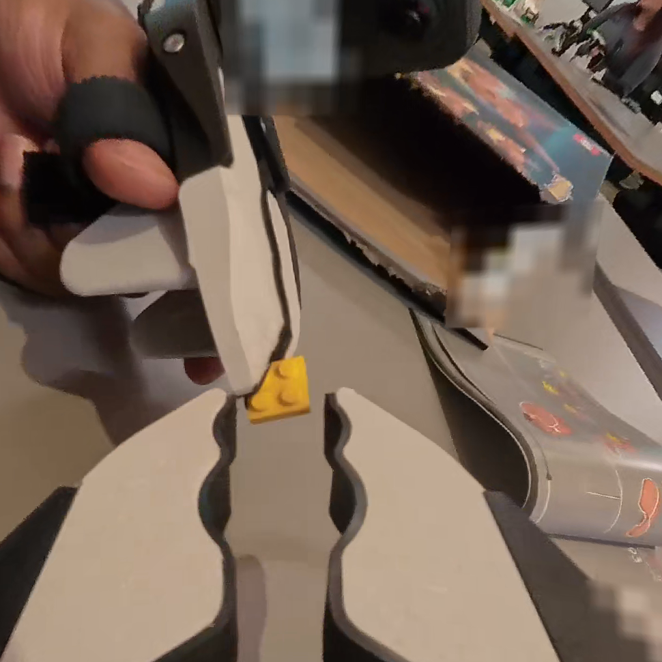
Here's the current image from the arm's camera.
Seen from the camera, the point at x=319, y=230 lies at a depth of 38.3 centimeters.
Comparing how far the point at x=198, y=54 and the point at x=340, y=569 are from the camera, the farther is the point at x=198, y=54.
A string stretched from the point at x=304, y=536 to the point at x=319, y=230 would measure 22.8 centimeters.
Measured from the camera, the point at x=441, y=345 is 34.6 centimeters away.
The point at x=380, y=388 has a depth from the camera of 29.9 centimeters.
In camera coordinates, the point at x=304, y=536 has a depth of 20.6 centimeters.
The estimated depth of the point at x=377, y=381 from the camera is 30.1 centimeters.
